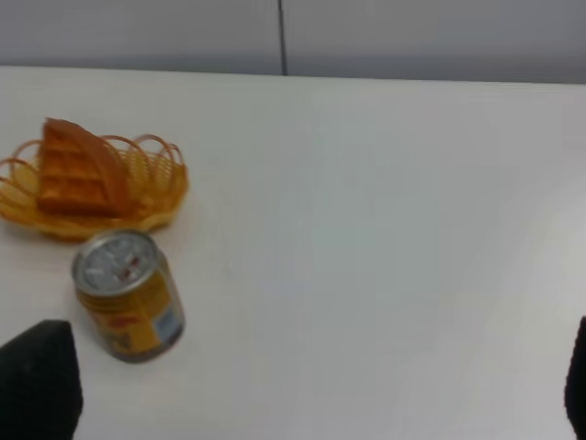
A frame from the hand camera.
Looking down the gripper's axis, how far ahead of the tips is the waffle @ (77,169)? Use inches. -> Approximately 15 in.
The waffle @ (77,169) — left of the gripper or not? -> Yes
